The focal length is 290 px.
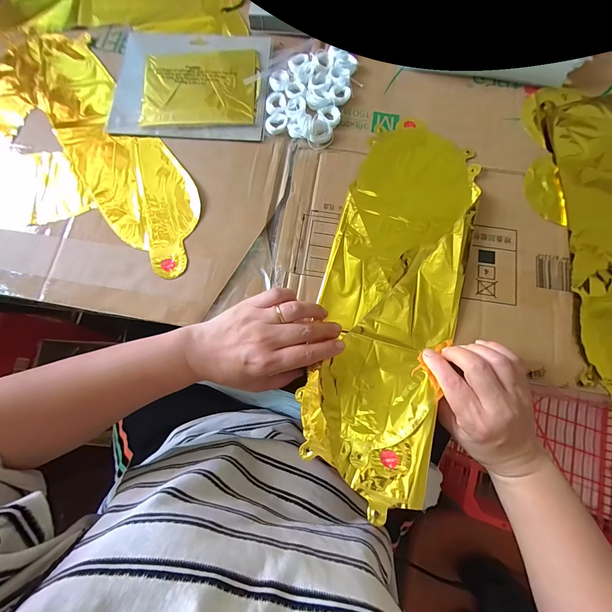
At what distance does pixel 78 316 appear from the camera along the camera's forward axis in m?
1.107

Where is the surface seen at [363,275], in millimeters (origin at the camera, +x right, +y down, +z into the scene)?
(63, -34, 326)

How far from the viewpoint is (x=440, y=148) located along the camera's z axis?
0.366m

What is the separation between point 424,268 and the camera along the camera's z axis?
12.71 inches

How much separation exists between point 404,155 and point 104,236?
0.374 metres

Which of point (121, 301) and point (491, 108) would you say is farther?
point (491, 108)

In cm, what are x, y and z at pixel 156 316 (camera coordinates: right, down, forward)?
(-16.1, 1.1, 31.6)

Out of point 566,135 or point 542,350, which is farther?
point 566,135

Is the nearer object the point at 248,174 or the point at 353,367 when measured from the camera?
the point at 353,367

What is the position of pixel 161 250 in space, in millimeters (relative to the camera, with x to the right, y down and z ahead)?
(-164, -63, 333)

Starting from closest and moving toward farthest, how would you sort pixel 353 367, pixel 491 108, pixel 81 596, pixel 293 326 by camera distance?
pixel 81 596, pixel 293 326, pixel 353 367, pixel 491 108

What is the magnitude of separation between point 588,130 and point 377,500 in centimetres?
48.8

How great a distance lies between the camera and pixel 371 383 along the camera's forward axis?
29.8 cm

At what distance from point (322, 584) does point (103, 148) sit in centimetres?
49.9

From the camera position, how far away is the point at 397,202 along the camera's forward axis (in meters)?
0.350

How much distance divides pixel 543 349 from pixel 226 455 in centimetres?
34.2

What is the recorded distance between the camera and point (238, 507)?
229mm

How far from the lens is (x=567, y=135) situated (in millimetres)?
362

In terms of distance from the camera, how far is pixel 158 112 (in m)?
0.379

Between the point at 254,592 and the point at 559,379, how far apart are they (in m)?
0.334

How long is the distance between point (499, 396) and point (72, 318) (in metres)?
1.323

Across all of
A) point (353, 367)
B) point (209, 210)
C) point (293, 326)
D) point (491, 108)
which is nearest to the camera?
point (293, 326)

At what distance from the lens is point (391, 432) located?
10.78 inches
